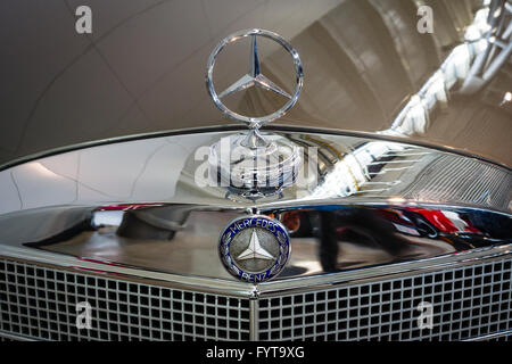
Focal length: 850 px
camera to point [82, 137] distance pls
28.4 in
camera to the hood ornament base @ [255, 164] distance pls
26.5 in
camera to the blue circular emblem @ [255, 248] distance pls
26.1 in
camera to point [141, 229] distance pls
26.5 in
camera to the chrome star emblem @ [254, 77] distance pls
27.3 in
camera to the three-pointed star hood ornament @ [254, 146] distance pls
27.0 in
